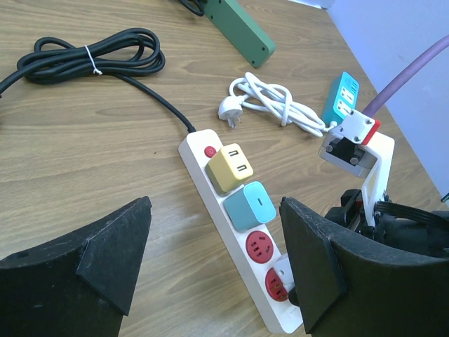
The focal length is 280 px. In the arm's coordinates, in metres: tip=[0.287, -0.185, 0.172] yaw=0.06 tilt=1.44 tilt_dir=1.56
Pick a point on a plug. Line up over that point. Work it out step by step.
Plug: pixel (229, 110)
Spot straight below the gripper: (147, 263)
Gap right in the image ≈ 0.078 m
Gap up in the image ≈ 0.207 m
Image right, in the arm's axes = (cos(yaw), sin(yaw)) = (cos(0.06), sin(0.06)) = (0.998, 0.060)
Image up, in the arm's axes = (-sin(yaw), cos(yaw)) = (-0.060, 0.998)
Move = gap right × image right + gap up × image up = 0.078 × (0.998, 0.060) + 0.207 × (-0.060, 0.998) = (0.065, 0.211) m
Target = tip + move = (0.287, -0.185) + (0.065, 0.211) = (0.352, 0.026) m
Distance to move = √(0.065² + 0.211²) = 0.221 m
Lined up to begin with (within 0.02 m)? 0.221 ≥ 0.02, so no
